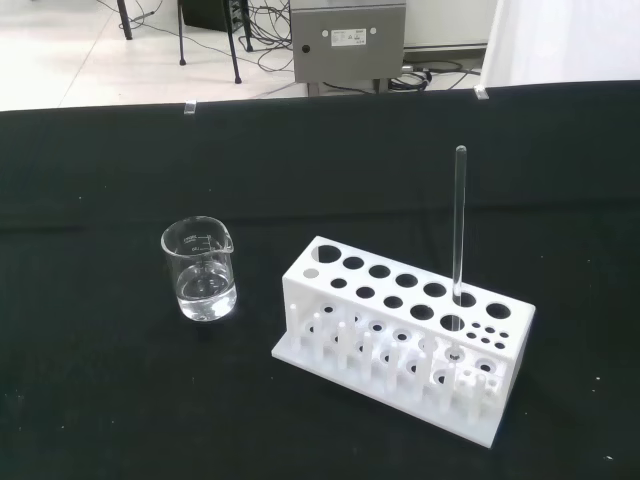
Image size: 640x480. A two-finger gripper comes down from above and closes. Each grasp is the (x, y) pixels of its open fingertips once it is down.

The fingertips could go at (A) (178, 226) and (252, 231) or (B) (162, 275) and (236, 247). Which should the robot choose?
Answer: B

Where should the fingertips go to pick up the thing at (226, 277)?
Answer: [[156, 266], [241, 248]]

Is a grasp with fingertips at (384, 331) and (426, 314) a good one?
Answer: No

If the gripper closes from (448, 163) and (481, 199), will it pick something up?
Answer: Yes

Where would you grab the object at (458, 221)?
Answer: [[426, 185], [476, 171]]

